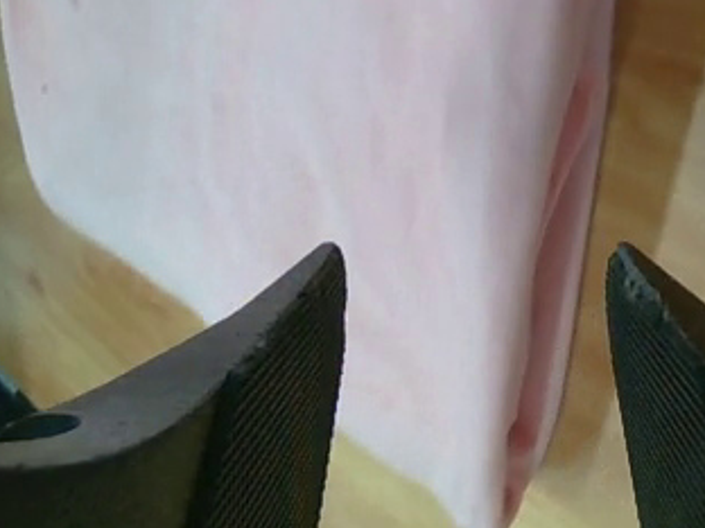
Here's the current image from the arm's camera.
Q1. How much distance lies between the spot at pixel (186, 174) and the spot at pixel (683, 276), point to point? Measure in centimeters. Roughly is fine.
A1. It's about 15 centimeters.

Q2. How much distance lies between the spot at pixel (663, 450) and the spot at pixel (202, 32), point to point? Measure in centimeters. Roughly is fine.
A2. It's about 18 centimeters.

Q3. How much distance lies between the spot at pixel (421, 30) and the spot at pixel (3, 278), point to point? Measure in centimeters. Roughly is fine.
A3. It's about 42 centimeters.

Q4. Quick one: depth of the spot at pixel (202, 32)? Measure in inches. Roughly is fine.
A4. Looks like 9 inches.

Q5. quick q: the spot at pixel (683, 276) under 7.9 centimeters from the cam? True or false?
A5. False

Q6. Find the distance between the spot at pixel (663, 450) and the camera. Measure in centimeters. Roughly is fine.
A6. It's 10 centimeters away.

